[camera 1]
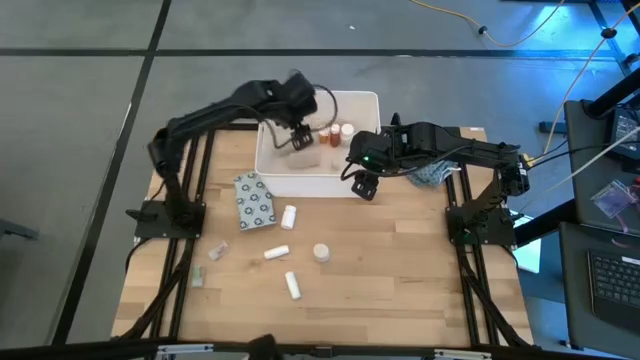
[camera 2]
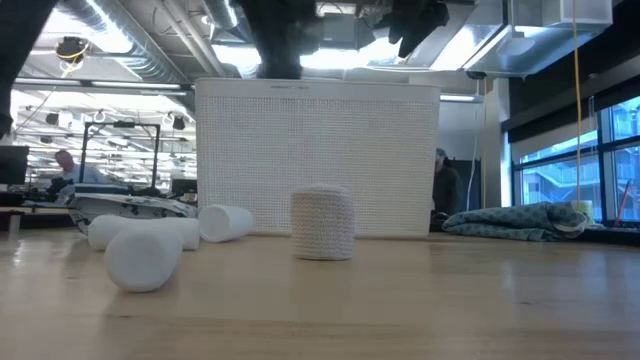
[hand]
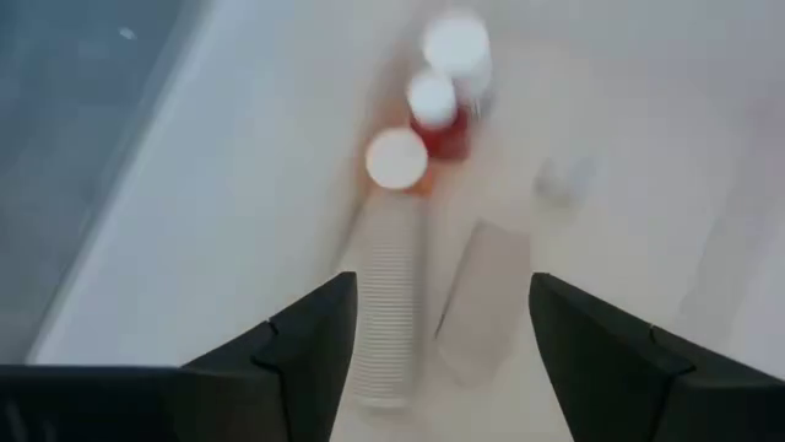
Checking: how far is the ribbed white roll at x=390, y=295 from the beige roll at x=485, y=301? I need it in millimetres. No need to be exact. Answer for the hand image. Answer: 77 millimeters
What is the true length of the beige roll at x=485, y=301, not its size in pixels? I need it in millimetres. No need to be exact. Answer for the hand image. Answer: 129 millimeters
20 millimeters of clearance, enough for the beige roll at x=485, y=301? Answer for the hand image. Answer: no
